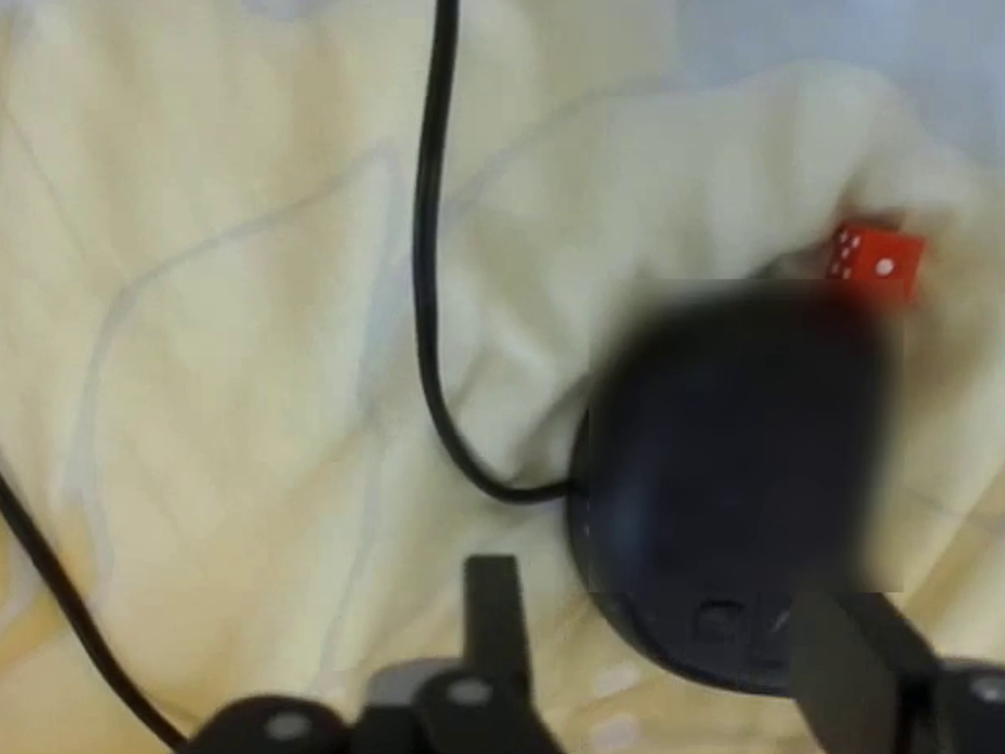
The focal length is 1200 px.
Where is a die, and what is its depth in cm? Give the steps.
Location: (876, 263)
Opposite edges: (831, 239), (917, 282)
Size in the image = sqrt((917 - 831)^2 + (282 - 239)^2) = 96 px
Physical size: about 2.2 cm
Depth = focal length * physical size / size in the image = 1200 * 2.2 / 96 = 27.5 cm
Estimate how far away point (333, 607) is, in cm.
30.1
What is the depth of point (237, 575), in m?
0.298
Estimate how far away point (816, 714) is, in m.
0.160
